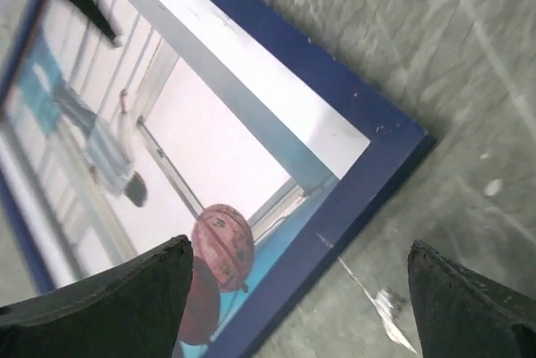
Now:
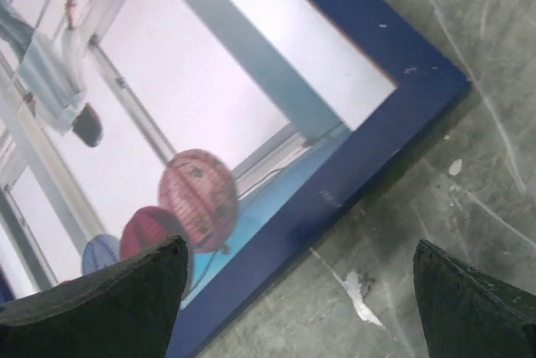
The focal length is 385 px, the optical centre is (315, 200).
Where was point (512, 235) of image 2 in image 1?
out of view
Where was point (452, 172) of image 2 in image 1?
[489, 193]
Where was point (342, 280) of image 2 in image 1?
[373, 299]
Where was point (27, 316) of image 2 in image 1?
on the gripper
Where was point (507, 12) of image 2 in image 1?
out of view
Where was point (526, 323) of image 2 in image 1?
on the gripper
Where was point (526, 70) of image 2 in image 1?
out of view
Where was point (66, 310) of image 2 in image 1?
on the gripper
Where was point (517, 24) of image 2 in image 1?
out of view
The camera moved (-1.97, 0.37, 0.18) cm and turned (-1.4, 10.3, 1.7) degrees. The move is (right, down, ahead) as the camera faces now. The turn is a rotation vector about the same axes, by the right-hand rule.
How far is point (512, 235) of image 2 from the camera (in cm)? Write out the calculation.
Match in image 1: out of view, so can't triangulate
Estimated depth ≈ 17.9 cm
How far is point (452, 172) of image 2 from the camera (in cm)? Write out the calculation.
Match in image 1: (489, 193)
Lens distortion: small
With the camera's turn undone = (489, 193) rotated by (1.4, -10.3, -1.7) degrees = (411, 180)
Shift in x = 411 − 452 = -41 px
Pixels from centre = 411 − 315 = 96 px
Depth = (focal length × move right − pixels from centre × move ahead) ÷ shift = (385 × (-1.97) − 96 × 0.18) ÷ (-41) = (-758.45 − 17.28) ÷ (-41) = -775.73 ÷ (-41) = 18.9 cm
